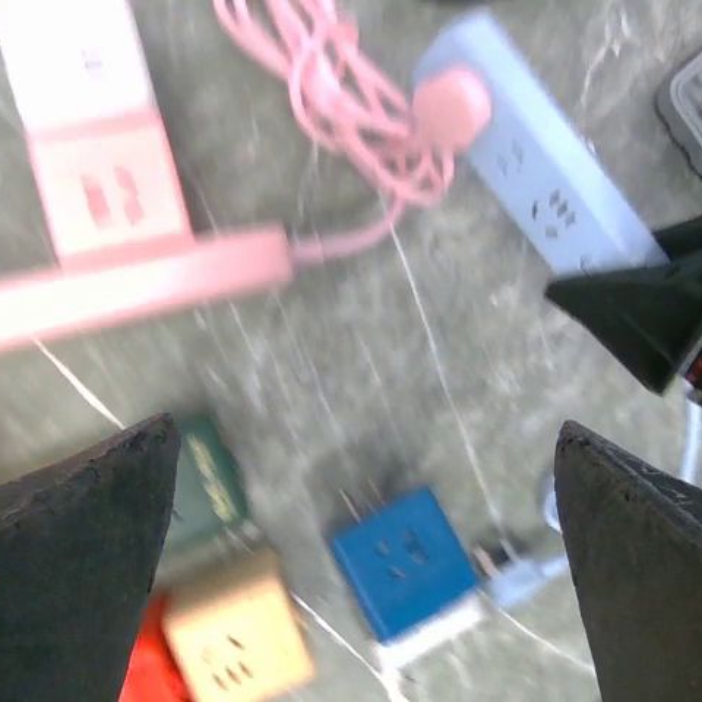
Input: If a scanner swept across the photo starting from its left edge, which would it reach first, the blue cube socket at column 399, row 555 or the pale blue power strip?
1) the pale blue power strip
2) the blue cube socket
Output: 2
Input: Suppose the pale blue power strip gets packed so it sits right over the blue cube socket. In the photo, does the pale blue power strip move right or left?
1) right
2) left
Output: 2
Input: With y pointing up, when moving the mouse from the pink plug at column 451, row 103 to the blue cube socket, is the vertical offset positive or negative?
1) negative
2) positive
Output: 1
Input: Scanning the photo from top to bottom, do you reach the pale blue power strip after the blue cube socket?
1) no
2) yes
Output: 1
